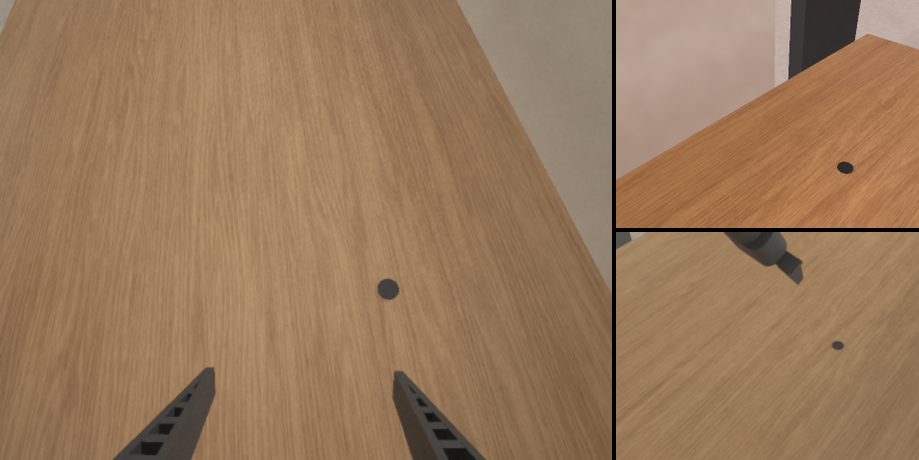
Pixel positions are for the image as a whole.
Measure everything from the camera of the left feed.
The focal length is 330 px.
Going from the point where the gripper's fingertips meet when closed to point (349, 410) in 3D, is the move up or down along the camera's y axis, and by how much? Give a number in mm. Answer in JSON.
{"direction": "down", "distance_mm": 97}

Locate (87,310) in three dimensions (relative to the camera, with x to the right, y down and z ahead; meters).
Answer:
(-0.237, 0.088, 0.359)

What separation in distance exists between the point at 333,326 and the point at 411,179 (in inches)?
7.72

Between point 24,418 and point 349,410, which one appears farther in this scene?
point 24,418

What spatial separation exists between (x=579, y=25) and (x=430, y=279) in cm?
69.0

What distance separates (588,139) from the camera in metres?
0.671

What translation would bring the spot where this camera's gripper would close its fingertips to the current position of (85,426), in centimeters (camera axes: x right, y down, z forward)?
(-20.7, 11.9, 17.1)

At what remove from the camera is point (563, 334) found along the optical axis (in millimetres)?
308

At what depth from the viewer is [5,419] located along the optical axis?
320 millimetres

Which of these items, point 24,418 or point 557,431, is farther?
point 24,418

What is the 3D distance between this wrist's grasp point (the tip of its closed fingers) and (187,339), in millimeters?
235

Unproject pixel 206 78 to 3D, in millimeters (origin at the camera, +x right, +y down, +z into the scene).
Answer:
(-151, -229, 499)

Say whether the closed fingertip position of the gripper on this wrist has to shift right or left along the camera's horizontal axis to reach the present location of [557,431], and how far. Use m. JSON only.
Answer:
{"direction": "right", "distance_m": 0.212}

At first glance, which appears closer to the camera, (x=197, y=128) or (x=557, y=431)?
(x=557, y=431)

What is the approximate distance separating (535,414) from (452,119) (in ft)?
1.093

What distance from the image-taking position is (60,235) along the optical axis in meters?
0.403

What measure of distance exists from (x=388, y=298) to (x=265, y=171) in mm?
213

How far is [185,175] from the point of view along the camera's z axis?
42.5cm

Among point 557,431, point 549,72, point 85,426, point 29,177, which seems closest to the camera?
point 557,431

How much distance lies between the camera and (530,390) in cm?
29.1

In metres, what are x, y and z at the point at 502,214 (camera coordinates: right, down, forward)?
(0.217, -0.016, 0.364)

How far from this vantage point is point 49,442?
308mm

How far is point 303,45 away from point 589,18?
0.569m

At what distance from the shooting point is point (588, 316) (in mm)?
313

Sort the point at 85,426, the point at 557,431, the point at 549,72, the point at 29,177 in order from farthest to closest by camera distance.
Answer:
the point at 549,72 → the point at 29,177 → the point at 85,426 → the point at 557,431

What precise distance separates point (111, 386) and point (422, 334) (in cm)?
30.8

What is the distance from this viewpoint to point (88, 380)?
32.8 centimetres
